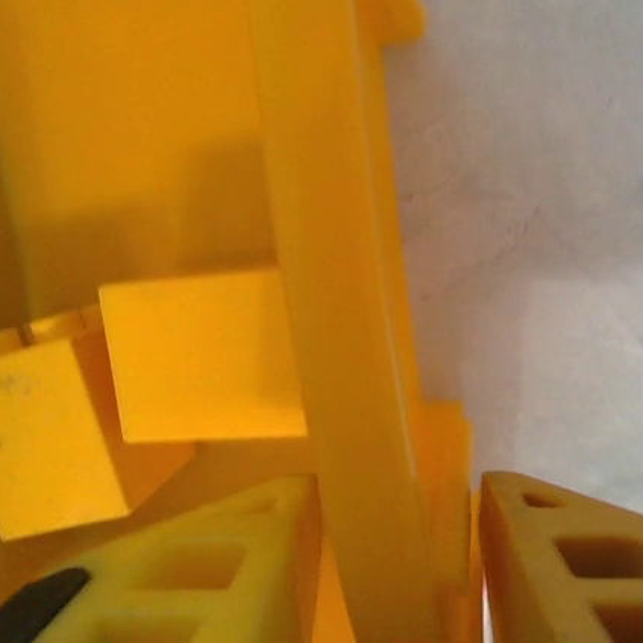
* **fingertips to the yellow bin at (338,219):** 5 cm
